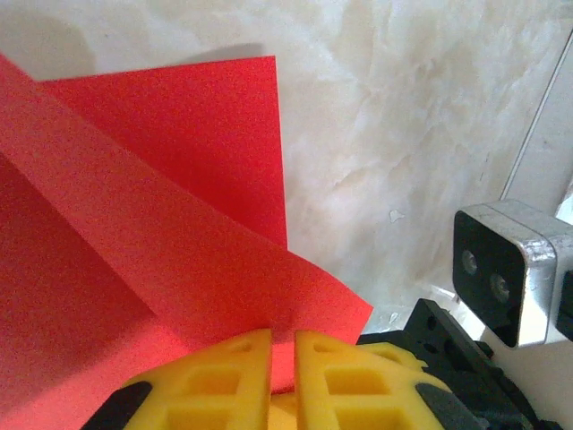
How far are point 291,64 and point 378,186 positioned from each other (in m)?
0.07

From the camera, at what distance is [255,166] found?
0.348 ft

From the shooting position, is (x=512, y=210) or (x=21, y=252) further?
(x=512, y=210)

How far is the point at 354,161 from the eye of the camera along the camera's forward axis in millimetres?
142

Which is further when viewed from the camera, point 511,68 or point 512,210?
point 511,68

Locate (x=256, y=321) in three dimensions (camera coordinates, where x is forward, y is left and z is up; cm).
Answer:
(9.2, 0.6, -2.7)

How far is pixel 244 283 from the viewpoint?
8.6 cm

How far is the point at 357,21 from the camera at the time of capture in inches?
4.71

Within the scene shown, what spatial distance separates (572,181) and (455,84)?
0.17 m

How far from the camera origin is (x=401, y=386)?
2.50 inches

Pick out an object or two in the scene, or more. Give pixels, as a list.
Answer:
- red paper [180,224]

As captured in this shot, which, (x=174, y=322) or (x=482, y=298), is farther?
(x=482, y=298)

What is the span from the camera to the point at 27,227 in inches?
2.76

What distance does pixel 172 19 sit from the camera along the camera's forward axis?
0.260 feet

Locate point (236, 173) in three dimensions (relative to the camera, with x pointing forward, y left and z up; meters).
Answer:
(0.102, 0.013, 0.013)

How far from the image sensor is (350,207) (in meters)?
0.15

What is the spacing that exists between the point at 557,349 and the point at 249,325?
0.369ft

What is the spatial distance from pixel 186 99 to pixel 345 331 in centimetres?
8.4
